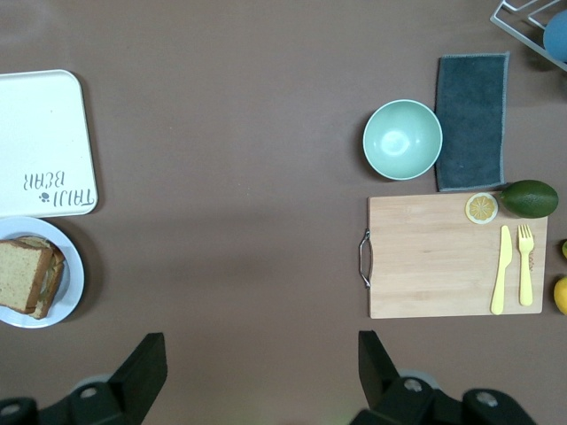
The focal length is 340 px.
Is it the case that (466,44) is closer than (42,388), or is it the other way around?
(466,44)

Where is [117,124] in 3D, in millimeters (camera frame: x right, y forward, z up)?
(-313, 635, 166)

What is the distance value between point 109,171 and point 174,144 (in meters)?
0.14

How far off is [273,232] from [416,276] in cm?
28.5

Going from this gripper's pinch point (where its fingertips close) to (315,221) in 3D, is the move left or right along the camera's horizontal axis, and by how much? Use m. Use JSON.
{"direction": "right", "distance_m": 0.068}

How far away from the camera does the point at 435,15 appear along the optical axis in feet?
1.95

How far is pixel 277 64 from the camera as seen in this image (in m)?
0.61

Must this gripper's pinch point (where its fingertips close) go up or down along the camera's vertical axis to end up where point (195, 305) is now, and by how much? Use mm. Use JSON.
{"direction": "down", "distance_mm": 122}

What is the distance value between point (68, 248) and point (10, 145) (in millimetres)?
226

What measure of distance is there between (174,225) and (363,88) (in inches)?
17.11

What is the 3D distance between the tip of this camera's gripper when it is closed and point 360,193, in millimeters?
509

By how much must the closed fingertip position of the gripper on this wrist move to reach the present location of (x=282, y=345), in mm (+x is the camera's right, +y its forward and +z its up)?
(4, 522, -205)

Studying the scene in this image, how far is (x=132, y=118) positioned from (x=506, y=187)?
27.81 inches

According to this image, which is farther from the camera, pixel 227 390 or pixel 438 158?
pixel 227 390

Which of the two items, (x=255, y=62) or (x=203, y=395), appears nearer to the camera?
(x=255, y=62)

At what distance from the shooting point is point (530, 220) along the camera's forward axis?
626 mm

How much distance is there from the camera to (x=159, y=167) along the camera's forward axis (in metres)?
0.64

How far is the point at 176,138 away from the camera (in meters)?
0.64

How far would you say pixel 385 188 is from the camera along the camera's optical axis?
2.092 feet

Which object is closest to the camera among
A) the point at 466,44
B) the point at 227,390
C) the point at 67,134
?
the point at 466,44

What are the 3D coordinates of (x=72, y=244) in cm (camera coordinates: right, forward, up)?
(-40.1, 63.9, -5.9)

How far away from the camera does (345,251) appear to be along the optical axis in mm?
656

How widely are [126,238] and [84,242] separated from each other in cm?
8.5

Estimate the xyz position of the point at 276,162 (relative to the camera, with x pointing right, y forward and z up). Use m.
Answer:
(-0.016, 0.636, 0.095)

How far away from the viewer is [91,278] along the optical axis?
68.0 centimetres

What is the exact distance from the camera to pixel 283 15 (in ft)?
1.97

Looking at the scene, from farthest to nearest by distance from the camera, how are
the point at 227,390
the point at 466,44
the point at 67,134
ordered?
the point at 227,390 → the point at 67,134 → the point at 466,44
